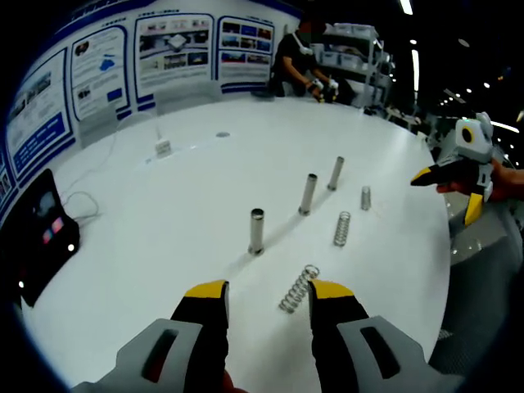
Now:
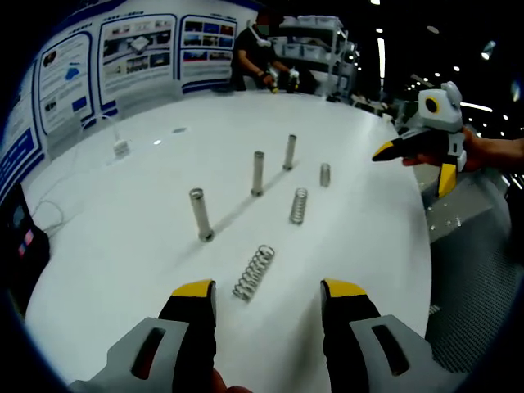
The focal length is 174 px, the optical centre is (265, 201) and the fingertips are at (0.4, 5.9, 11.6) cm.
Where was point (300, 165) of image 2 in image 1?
[342, 185]
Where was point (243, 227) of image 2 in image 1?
[291, 245]
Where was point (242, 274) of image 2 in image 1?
[289, 290]
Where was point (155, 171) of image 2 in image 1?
[201, 176]
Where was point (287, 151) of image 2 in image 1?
[334, 172]
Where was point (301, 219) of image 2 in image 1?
[344, 241]
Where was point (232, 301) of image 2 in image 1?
[277, 314]
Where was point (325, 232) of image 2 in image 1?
[363, 255]
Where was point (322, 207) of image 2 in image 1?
[362, 230]
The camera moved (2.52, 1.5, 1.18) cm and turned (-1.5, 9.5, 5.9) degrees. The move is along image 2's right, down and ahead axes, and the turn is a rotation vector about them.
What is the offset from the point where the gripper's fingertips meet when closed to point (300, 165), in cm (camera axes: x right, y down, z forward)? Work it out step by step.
Match in image 1: (342, 185)
Lens distortion: small
Without the rotation = (342, 185) rotated by (1.5, -9.5, -5.9) degrees = (308, 175)
Parallax in y = 175 - 165 = 10 px
Pixels from centre = 175 - 201 = -26 px
Depth = (focal length · move down - pixels from centre · move ahead) / parallax = (174 · 1.5 - (-26) · 1.18) / 10 = (261 - (-30.68)) / 10 = 291.68 / 10 = 29.2 cm
Right of the camera = (x - centre x) · depth / focal length = (300 - 265) · 29.2 / 174 = 5.9 cm
Down from the camera = (y - centre y) · depth / focal length = (165 - 201) · 29.2 / 174 = -6.0 cm
Offset = (right, down, depth) - fingertips = (5.9, -6.0, 29.2) - (0.4, 5.9, 11.6) = (5.5, -11.9, 17.6) cm
Between the fingers? no
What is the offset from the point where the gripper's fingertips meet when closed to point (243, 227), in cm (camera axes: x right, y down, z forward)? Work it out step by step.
Match in image 1: (291, 245)
Lens distortion: small
Without the rotation = (291, 245) rotated by (1.5, -9.5, -5.9) degrees = (266, 238)
Parallax in x = 266 - 243 = 23 px
Pixels from centre = 266 - 265 = 1 px
Depth = (focal length · move right - pixels from centre · move ahead) / parallax = (174 · 2.52 - 1 · 1.18) / 23 = (438.48 - 1.18) / 23 = 437.3 / 23 = 19.0 cm
Right of the camera = (x - centre x) · depth / focal length = (243 - 265) · 19.0 / 174 = -2.4 cm
Down from the camera = (y - centre y) · depth / focal length = (227 - 201) · 19.0 / 174 = 2.8 cm
Offset = (right, down, depth) - fingertips = (-2.4, 2.8, 19.0) - (0.4, 5.9, 11.6) = (-2.8, -3.1, 7.4) cm
Between the fingers? no
